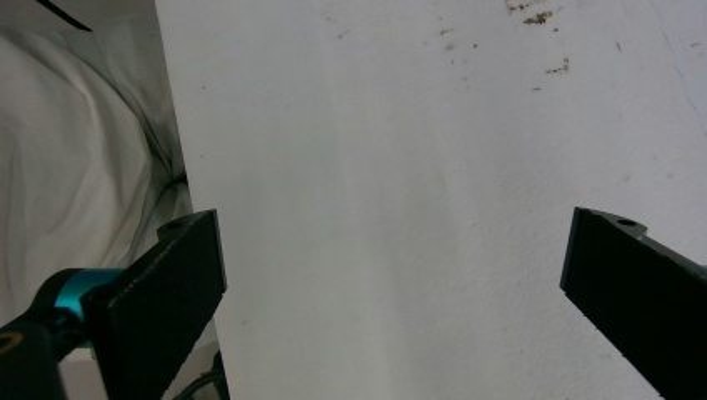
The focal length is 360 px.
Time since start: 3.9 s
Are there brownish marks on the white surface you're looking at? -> Yes, near the top.
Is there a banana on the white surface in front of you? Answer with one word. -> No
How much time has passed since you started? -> 3.9 seconds
How far into the scene is point (447, 70), counting from the camera? -> 221 mm
Quick check: how far is point (447, 70) from the white cloth at (74, 159)? -> 332 mm
What distance is point (414, 364) from the camera at? -> 208 mm
Estimate how far from the lens the white cloth at (74, 159) is. -> 327 mm
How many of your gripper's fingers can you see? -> I can see two gripper fingers.
